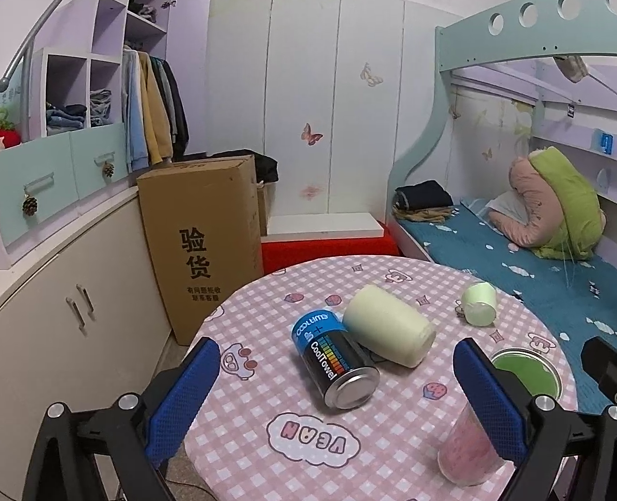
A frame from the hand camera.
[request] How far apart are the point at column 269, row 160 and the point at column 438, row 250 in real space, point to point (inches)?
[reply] Approx. 38.6 inches
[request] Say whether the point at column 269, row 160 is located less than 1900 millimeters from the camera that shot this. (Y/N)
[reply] Y
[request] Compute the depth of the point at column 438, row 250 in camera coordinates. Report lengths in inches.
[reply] Approx. 49.7 inches
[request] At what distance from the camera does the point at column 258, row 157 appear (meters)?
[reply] Approx. 1.485 meters
